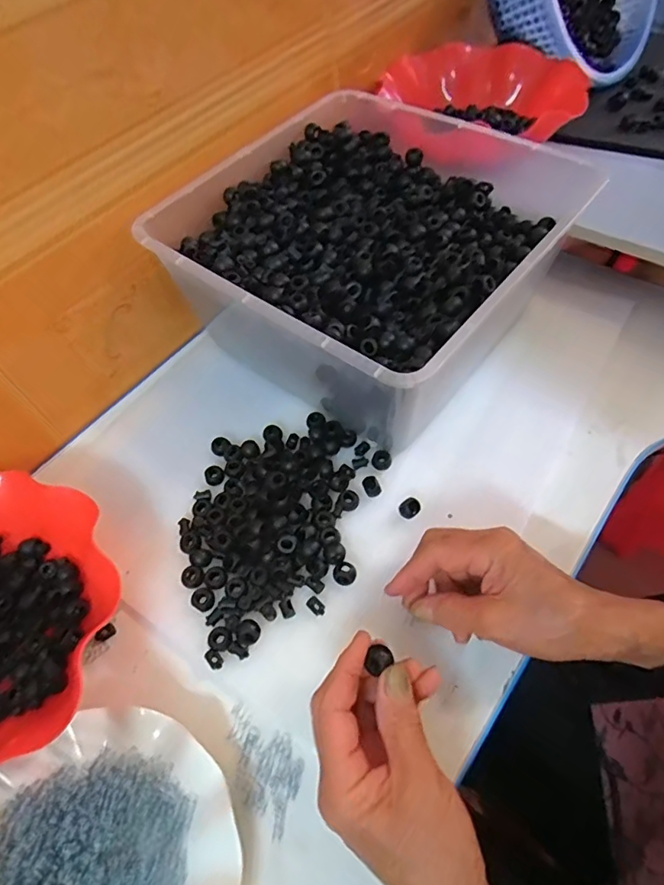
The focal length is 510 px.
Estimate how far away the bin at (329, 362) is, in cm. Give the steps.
Opposite edges: (143, 214), (444, 407)
True size ≈ 34.6 cm
Apparent size = √((444 − 143)² + (407 − 214)²) = 358 px
Depth = focal length × true size ÷ apparent size = 510 × 34.6 ÷ 358 = 49.3 cm
